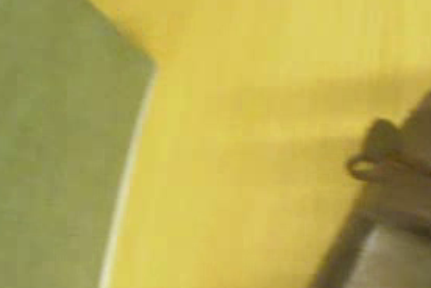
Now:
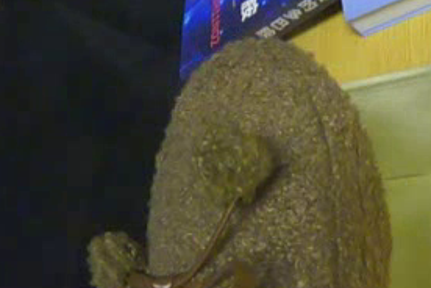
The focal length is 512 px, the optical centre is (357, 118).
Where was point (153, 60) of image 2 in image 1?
out of view
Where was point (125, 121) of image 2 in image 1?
out of view
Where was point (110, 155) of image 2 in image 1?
out of view
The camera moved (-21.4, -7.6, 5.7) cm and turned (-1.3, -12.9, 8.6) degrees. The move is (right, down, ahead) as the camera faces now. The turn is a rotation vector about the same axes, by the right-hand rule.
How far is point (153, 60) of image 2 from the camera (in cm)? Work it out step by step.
In image 1: out of view, so can't triangulate
Depth by eye ≈ 103.2 cm
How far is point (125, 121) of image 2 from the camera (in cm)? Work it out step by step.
In image 1: out of view, so can't triangulate
Depth by eye ≈ 95.3 cm
